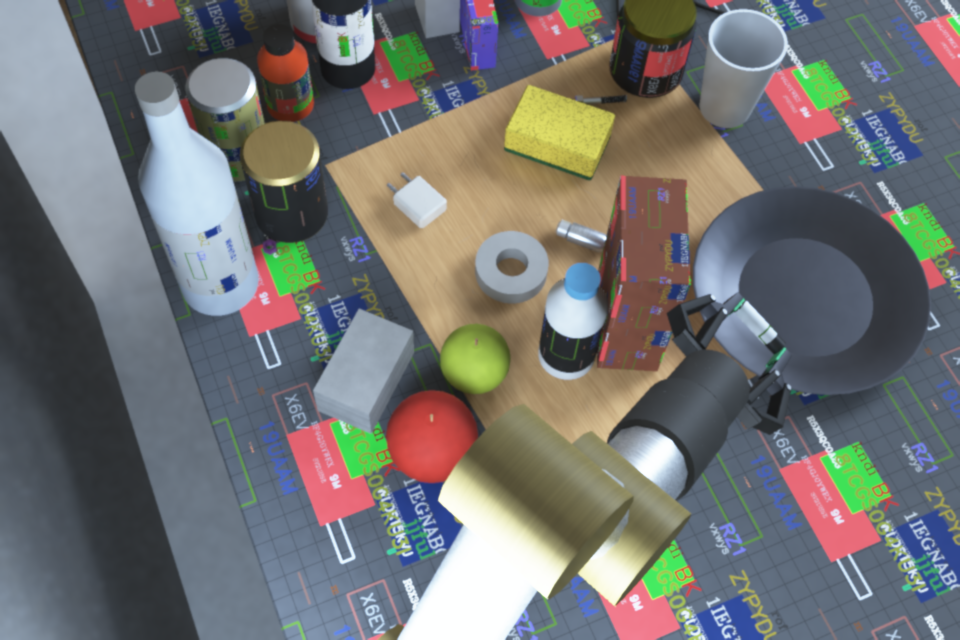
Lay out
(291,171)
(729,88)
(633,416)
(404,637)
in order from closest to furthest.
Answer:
(404,637) → (633,416) → (291,171) → (729,88)

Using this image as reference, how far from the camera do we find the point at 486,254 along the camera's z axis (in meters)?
1.174

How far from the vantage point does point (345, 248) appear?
1.195 m

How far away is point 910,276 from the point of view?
117.6cm

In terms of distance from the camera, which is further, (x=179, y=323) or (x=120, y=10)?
(x=120, y=10)

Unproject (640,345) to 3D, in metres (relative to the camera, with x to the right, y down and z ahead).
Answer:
(0.147, 0.023, 1.094)

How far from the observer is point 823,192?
1.214m

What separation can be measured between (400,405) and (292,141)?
0.273m

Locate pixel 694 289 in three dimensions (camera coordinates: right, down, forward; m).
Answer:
(0.208, -0.030, 1.157)

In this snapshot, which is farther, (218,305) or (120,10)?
(120,10)

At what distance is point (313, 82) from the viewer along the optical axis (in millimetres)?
1290

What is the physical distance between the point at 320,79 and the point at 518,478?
2.414 feet

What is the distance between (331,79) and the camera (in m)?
1.280

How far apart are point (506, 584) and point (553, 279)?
51.7cm

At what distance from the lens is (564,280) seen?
104.3 cm

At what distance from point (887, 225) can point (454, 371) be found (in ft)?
1.539

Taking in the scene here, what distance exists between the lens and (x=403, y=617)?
1.027m
